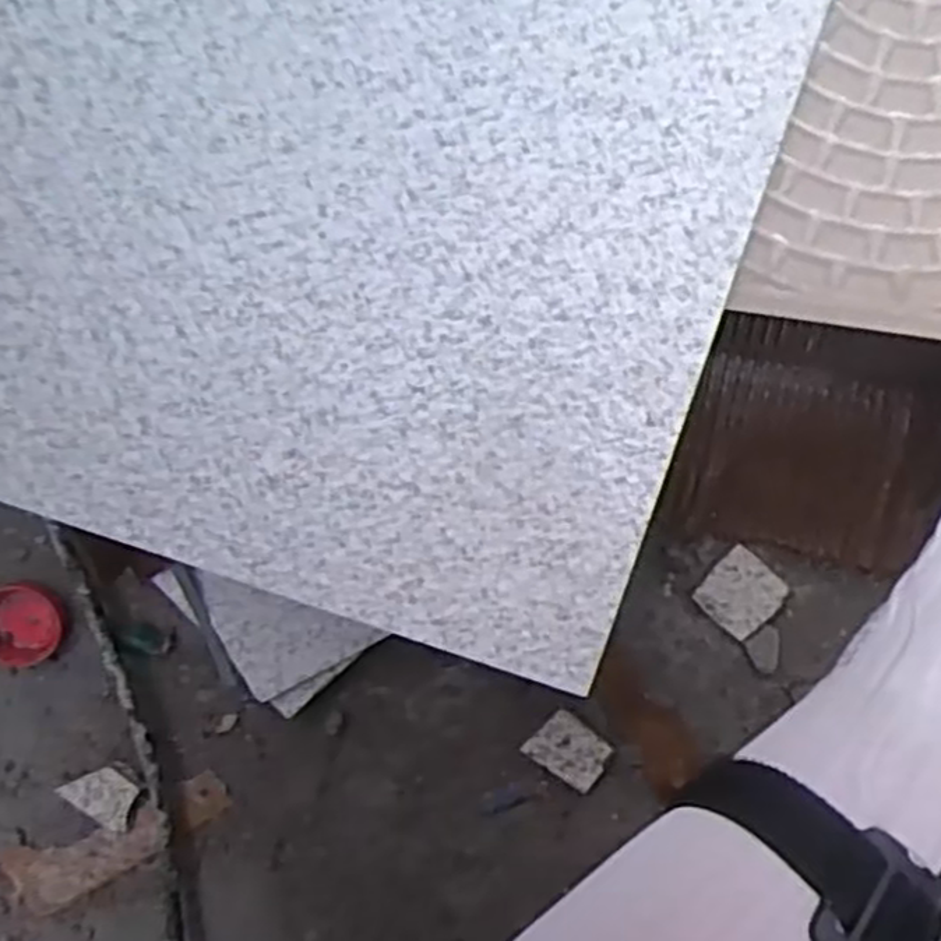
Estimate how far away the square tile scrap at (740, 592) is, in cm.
45.6
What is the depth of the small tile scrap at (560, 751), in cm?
47.2
